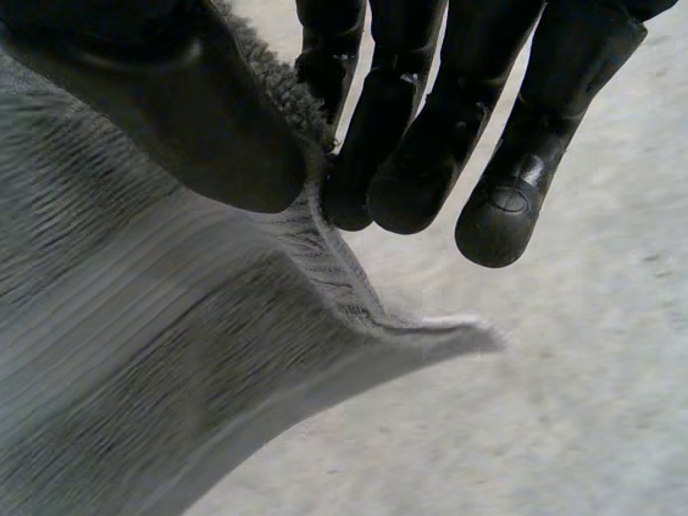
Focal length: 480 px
<question>Distance from the surface at (637, 410) to the surface at (299, 448)? Answer in centimetres. No need to be exact. Spell it out.</question>
<answer>Thirty-four centimetres</answer>
<question>I want to know how far the surface at (462, 444) is from the camera. Answer in centimetres. No need to be exact. Spell it out.</question>
<answer>Forty-eight centimetres</answer>
<question>Would you say the surface at (408, 414) lies more than 100 centimetres from where the camera is?</question>
<answer>Nope</answer>
<question>How far away does the surface at (299, 448) sit from the point where this was shot? Answer in centimetres. No need to be exact. Spell it out.</question>
<answer>Forty-eight centimetres</answer>
<question>Tell me the distance from the viewpoint to the surface at (284, 461). Answer in centimetres. No need to be exact. Spell it out.</question>
<answer>Forty-eight centimetres</answer>
